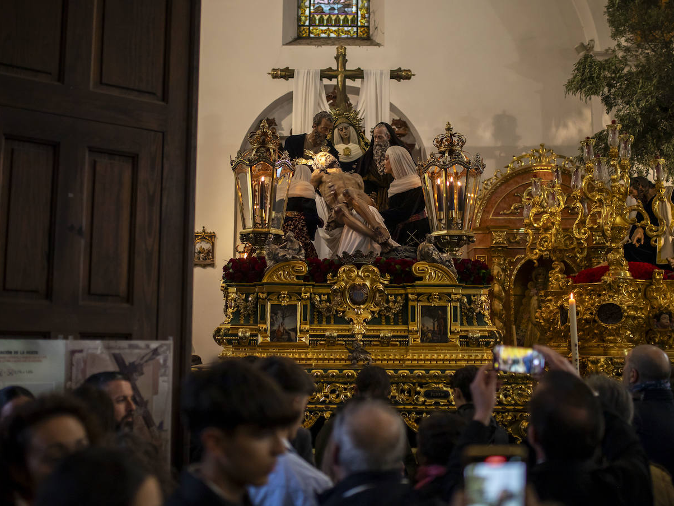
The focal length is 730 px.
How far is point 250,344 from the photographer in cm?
623

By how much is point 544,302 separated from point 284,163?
11.3 feet

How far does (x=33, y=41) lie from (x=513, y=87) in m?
12.4

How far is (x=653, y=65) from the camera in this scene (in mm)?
10605

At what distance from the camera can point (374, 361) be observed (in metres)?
6.04

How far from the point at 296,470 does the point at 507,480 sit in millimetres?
969

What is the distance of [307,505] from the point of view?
87.6 inches

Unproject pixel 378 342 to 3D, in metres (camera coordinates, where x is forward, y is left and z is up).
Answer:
(6.21, -0.35, -0.76)

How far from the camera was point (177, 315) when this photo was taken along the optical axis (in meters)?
3.36

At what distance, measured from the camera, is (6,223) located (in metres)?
3.03

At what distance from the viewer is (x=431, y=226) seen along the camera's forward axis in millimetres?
6890

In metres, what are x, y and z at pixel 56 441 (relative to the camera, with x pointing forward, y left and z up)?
(1.89, 0.72, -0.48)

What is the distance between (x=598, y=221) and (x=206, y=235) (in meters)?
7.59

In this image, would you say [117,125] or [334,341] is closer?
[117,125]

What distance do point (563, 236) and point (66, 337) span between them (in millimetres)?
6543

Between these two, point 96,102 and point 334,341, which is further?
point 334,341

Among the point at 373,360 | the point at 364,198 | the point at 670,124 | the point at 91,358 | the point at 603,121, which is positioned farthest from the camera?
the point at 603,121

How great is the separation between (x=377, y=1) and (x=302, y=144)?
4.91m

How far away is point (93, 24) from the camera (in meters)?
3.26

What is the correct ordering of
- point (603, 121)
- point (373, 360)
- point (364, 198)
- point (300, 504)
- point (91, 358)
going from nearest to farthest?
point (300, 504) → point (91, 358) → point (373, 360) → point (364, 198) → point (603, 121)

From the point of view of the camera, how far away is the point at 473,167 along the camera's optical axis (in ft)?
22.1

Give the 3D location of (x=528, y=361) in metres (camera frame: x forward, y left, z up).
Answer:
(2.61, -0.69, -0.39)

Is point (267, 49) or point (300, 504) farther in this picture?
point (267, 49)
